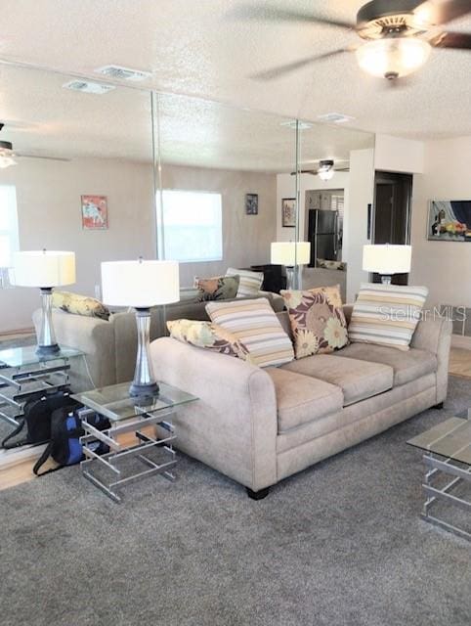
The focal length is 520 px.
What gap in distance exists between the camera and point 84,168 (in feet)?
13.3

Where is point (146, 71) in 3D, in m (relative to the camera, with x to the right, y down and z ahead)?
(-0.57, -1.54, 3.33)

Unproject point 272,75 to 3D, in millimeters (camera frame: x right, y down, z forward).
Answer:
(236, -1525, 3365)

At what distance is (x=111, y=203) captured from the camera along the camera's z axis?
420 cm

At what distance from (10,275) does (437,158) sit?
4.89 m

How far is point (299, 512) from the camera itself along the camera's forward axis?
2.57 meters

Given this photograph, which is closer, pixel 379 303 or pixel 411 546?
pixel 411 546

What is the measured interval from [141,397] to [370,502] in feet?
4.36

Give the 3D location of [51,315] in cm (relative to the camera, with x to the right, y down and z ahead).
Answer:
(-125, 2, 355)

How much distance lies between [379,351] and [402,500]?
1355 millimetres

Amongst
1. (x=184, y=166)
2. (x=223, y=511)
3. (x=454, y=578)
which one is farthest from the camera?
(x=184, y=166)

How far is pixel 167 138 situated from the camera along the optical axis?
441 cm

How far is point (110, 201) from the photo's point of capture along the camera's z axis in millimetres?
4195

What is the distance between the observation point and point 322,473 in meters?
2.96

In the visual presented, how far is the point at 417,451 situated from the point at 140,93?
10.3 ft

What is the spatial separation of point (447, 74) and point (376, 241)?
324cm

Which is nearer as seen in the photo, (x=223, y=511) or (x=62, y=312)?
(x=223, y=511)

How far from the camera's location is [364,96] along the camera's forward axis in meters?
3.97

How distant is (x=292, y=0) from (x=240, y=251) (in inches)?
113

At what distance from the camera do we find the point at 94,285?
161 inches

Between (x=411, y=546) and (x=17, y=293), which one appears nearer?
(x=411, y=546)

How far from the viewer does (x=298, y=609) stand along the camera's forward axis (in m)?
1.91

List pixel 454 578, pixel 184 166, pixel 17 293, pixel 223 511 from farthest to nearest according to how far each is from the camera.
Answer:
pixel 184 166 → pixel 17 293 → pixel 223 511 → pixel 454 578
